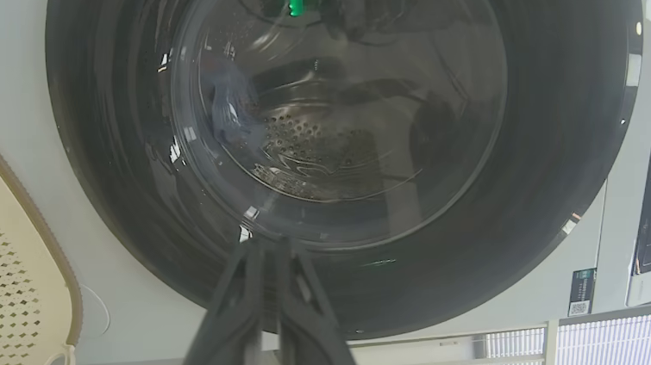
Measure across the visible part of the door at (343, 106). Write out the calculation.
Real span ~ 47.4 cm
Endpoints: (53, 106), (627, 106)
Span in pixels = 627 - 53 = 574 px
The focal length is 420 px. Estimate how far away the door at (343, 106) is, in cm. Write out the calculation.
Distance = focal length * real span / span in pixels = 420 * 47.4 / 574 = 34.7 cm
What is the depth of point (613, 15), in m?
0.290
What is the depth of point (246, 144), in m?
0.416
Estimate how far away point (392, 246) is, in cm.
42.3
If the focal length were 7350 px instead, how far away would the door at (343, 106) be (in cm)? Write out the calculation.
Distance = focal length * real span / span in pixels = 7350 * 47.4 / 574 = 607.0 cm
